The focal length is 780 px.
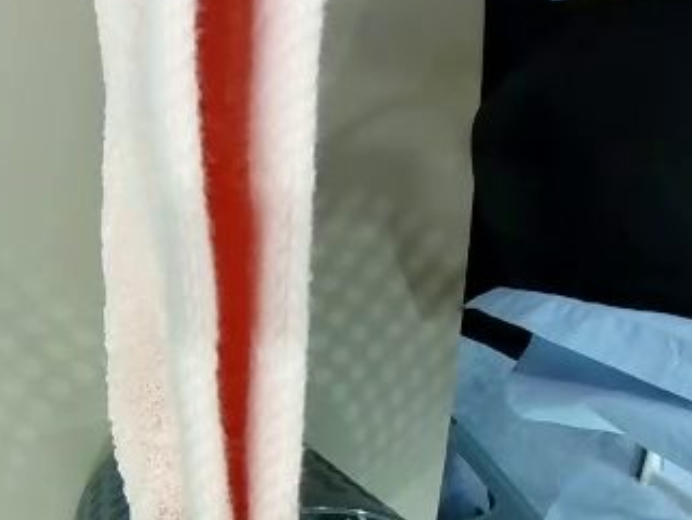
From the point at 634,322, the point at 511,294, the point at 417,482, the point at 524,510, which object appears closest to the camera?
the point at 634,322

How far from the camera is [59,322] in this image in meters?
0.476

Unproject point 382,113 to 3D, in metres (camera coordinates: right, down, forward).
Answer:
(0.027, -0.101, 0.533)

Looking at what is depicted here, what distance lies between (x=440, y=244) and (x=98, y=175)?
0.816ft

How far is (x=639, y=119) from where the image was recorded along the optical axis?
433 millimetres

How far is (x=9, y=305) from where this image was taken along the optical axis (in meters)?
0.463

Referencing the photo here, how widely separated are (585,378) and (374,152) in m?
0.207

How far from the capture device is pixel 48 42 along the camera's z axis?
444mm

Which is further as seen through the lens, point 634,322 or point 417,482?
point 417,482

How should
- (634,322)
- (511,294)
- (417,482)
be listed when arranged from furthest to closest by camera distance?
(417,482) > (511,294) > (634,322)

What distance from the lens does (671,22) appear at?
0.417m

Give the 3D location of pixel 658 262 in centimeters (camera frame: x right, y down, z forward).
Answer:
(17.8, -0.1, 41.8)

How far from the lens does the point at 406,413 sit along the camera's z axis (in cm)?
58.2

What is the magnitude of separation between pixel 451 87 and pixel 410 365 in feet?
0.675

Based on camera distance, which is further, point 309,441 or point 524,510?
point 524,510

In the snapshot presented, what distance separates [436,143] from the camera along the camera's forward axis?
0.553 meters

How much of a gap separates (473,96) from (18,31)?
1.040ft

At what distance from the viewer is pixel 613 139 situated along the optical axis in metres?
0.448

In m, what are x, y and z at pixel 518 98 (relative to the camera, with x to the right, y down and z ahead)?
(0.122, -0.113, 0.529)

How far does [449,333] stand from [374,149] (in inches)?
5.94

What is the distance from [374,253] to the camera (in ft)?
1.802

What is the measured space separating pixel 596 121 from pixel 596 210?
55 mm
